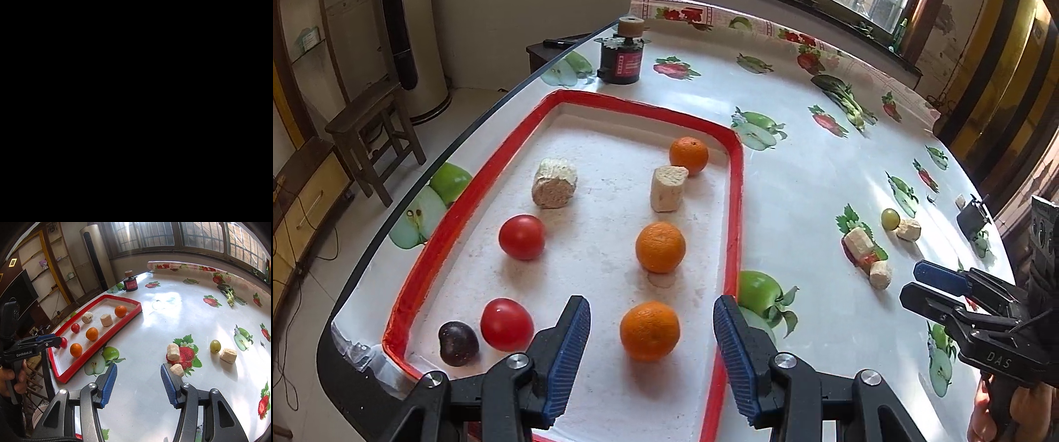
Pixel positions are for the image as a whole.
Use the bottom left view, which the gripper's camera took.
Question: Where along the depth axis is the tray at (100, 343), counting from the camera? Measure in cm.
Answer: 22.8cm.

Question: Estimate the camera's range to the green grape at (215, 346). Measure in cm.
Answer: 16.5cm.

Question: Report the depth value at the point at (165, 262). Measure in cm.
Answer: 44.4cm.

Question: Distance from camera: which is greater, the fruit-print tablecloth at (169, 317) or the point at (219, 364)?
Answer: The fruit-print tablecloth at (169, 317).

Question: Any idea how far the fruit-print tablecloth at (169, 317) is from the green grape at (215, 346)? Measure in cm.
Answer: 14.5cm.

